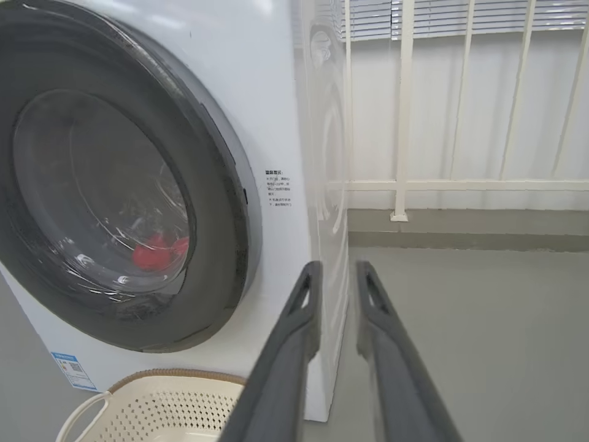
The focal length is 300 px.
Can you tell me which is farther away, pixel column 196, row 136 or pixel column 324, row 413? pixel column 324, row 413
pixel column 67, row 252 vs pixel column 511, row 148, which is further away pixel column 511, row 148
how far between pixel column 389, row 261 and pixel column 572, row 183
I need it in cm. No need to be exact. 83cm
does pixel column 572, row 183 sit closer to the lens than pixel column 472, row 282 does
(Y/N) N
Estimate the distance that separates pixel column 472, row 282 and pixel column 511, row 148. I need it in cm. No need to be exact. 60cm
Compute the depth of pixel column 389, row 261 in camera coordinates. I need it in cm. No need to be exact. 116cm
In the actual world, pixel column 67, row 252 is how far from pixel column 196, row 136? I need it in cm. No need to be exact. 39cm
